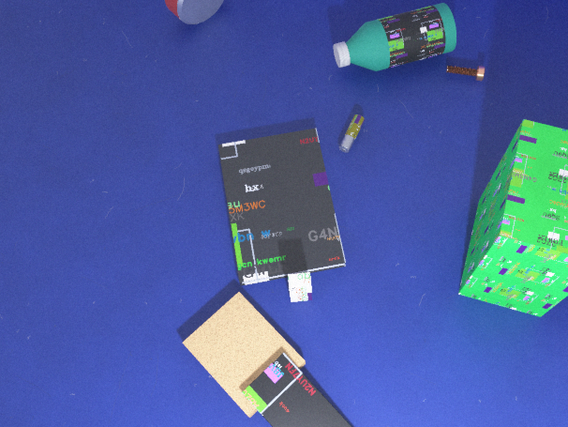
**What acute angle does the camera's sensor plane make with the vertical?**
About 67 deg

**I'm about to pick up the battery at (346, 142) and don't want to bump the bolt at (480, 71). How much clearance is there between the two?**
About 13cm

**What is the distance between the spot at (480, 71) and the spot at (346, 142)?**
About 20cm

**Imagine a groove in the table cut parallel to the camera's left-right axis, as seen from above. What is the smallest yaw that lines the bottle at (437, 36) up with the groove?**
About 16 deg

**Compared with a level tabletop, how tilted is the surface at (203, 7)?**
About 90 deg

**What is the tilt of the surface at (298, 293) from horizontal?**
About 90 deg

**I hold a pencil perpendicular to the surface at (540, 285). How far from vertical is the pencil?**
About 90 deg

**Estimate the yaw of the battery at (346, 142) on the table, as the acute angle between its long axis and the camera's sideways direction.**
About 65 deg

